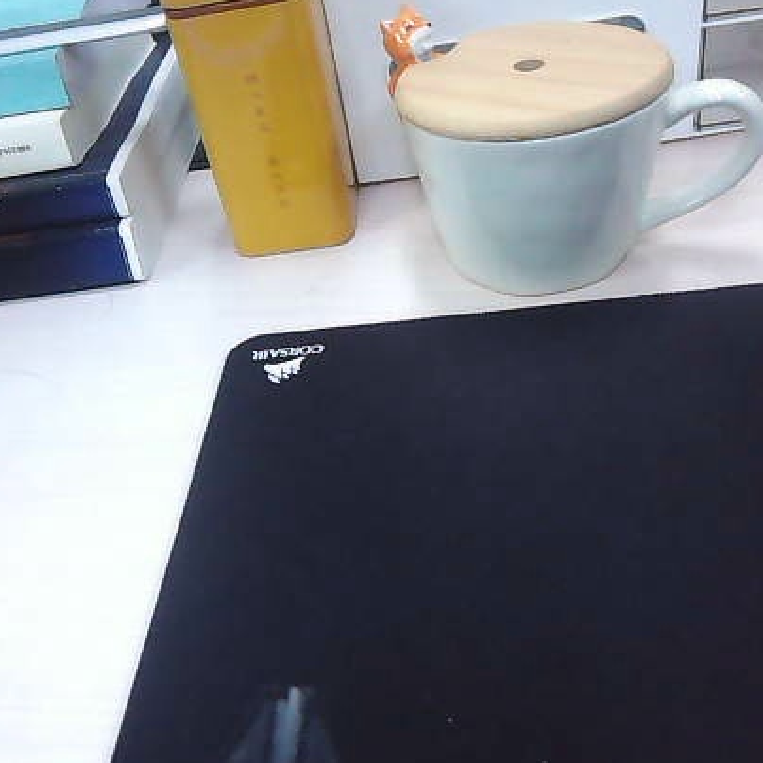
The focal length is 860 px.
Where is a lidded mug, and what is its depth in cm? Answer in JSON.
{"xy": [544, 163], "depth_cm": 29.1}
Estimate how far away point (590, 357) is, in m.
0.302
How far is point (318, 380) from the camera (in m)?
0.319
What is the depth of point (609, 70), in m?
0.305
